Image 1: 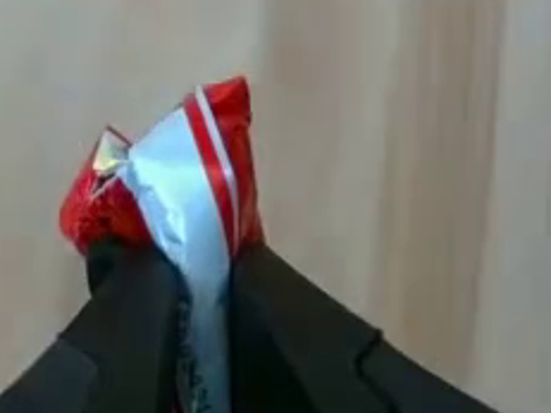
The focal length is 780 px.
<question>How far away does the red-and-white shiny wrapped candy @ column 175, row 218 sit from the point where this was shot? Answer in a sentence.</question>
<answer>The z-distance from the camera to the red-and-white shiny wrapped candy @ column 175, row 218 is 9.2 centimetres.</answer>
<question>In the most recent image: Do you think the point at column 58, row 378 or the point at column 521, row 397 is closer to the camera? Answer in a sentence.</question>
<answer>Looking at the point at column 58, row 378 and the point at column 521, row 397, the camera sits closer to the point at column 58, row 378.</answer>
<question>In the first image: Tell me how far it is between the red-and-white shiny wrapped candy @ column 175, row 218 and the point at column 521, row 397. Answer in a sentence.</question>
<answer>Taking depth into account, the red-and-white shiny wrapped candy @ column 175, row 218 and the point at column 521, row 397 are 19.0 centimetres apart.</answer>
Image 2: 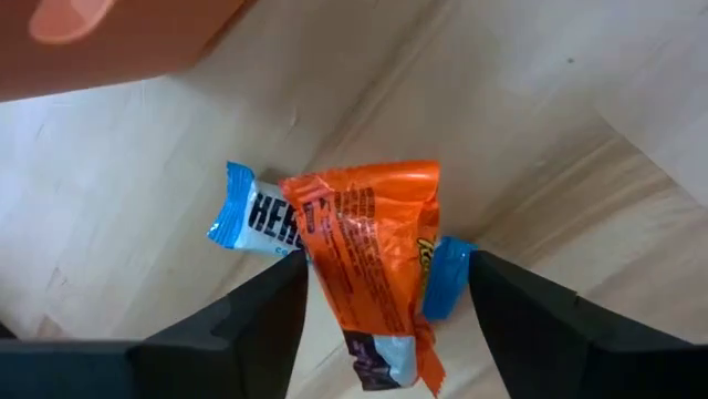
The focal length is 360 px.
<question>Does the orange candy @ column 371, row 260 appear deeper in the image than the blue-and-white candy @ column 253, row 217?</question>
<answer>no</answer>
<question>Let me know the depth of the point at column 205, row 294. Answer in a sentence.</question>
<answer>The range from the camera to the point at column 205, row 294 is 16.3 centimetres.</answer>
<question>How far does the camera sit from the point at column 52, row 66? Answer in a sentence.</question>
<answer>From the viewpoint of this photo, the point at column 52, row 66 is 7.8 centimetres away.</answer>
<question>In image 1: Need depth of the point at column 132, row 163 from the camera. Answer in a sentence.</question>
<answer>The camera is separated from the point at column 132, row 163 by 9.4 centimetres.</answer>
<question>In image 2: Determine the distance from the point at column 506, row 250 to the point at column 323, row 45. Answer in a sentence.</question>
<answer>The estimated distance from the point at column 323, row 45 to the point at column 506, row 250 is 9.2 centimetres.</answer>
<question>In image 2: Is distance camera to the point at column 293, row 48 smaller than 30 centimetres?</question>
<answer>yes</answer>
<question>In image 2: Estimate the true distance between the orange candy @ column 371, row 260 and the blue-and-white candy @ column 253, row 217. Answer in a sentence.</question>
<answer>The blue-and-white candy @ column 253, row 217 lies at a distance from the orange candy @ column 371, row 260 of about 5.5 centimetres.</answer>
